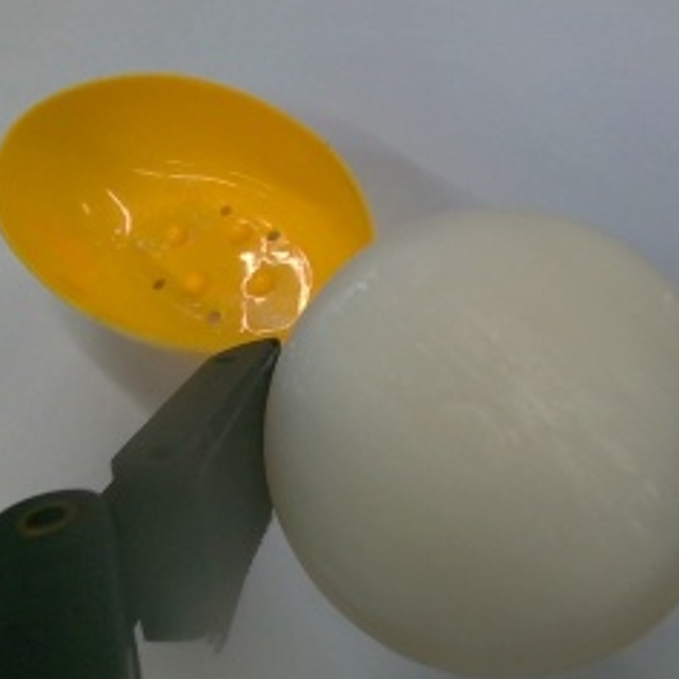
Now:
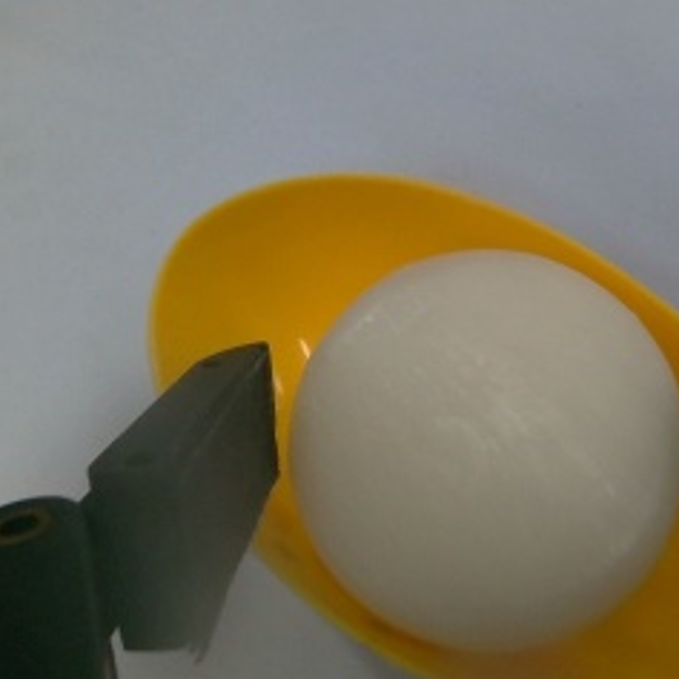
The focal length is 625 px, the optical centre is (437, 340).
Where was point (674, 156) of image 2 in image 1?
[413, 89]
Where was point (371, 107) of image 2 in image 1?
[204, 72]
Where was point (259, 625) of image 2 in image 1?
[89, 414]
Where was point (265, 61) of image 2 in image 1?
[131, 46]
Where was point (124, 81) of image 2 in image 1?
[27, 66]
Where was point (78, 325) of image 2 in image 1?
out of view
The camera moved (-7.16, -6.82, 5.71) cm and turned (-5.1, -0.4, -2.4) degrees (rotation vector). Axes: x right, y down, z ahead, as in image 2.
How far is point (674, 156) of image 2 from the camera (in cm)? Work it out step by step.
In image 1: (413, 89)
Lens distortion: small
Corrected for the turn = (413, 89) rotated by (5.1, 0.4, 2.4) degrees = (429, 21)
Disparity in x = 429 − 674 = -245 px
Pixels from centre = 429 − 437 = -8 px
Depth = (focal length × move right − pixels from centre × move ahead) / disparity = (625 × (-7.16) − (-8) × 5.71) / (-245) = (-4475 − (-45.68)) / (-245) = -4429.32 / (-245) = 18.1 cm
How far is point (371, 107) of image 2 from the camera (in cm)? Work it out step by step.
In image 1: (204, 72)
Lens distortion: small
Corrected for the turn = (204, 72) rotated by (5.1, 0.4, 2.4) degrees = (212, -6)
Disparity in x = 212 − 371 = -159 px
Pixels from centre = 212 − 437 = -225 px
Depth = (focal length × move right − pixels from centre × move ahead) / disparity = (625 × (-7.16) − (-225) × 5.71) / (-159) = (-4475 − (-1284.75)) / (-159) = -3190.25 / (-159) = 20.1 cm
